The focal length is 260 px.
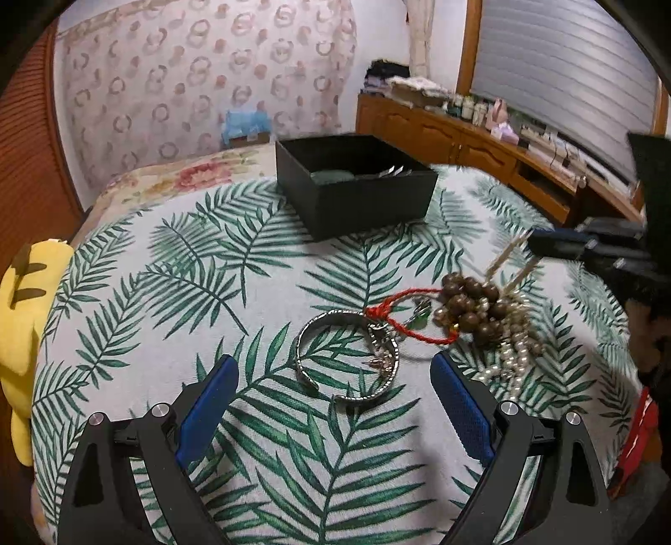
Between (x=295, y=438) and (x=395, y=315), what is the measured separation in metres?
0.104

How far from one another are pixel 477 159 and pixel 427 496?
4.952ft

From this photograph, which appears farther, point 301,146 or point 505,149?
point 505,149

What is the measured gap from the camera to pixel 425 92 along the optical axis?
4.087ft

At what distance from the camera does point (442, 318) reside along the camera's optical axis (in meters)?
0.167

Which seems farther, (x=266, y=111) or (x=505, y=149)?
(x=266, y=111)

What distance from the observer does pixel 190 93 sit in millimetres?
1235

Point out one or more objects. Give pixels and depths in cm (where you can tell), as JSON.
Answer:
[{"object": "wooden cabinet", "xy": [461, 134], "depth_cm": 116.7}, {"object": "brown bead bracelet", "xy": [470, 302]}, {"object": "silver bangle", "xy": [348, 361]}, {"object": "red cord bracelet", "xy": [403, 315]}, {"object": "open black box", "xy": [357, 185], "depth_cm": 19.2}, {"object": "yellow plush toy", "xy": [21, 319]}]

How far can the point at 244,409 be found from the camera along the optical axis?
0.408ft

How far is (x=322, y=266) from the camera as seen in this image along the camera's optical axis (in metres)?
0.202

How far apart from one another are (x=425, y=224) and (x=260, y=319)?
0.191 meters

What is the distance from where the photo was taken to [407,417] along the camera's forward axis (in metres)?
0.128

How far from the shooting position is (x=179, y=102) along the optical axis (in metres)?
1.243

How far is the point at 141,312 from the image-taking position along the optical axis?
15.7cm

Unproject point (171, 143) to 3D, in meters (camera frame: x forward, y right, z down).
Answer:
(1.426, -1.223, -1.066)

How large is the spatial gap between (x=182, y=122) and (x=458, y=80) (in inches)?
81.55

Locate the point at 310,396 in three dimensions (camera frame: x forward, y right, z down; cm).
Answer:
(13.3, -1.4, 6.1)

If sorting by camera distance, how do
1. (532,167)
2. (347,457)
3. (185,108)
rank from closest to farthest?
(347,457) → (532,167) → (185,108)
